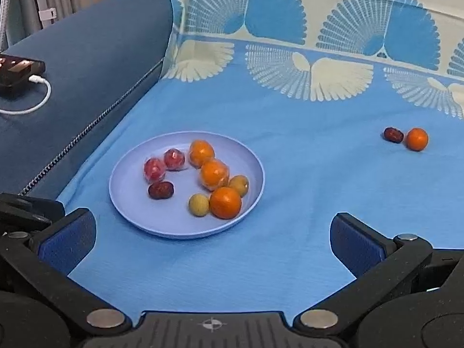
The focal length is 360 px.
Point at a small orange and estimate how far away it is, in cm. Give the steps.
Location: (225, 200)
Edge pixels: (209, 203), (241, 203)
Size in pixels = 241 - 209 = 32 px
Physical size ≈ 3.8 cm
Depth = focal length * physical size / size in pixels = 360 * 3.8 / 32 = 42.8 cm
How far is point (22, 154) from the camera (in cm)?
40.2
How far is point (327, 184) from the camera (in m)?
0.465
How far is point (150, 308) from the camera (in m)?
0.329
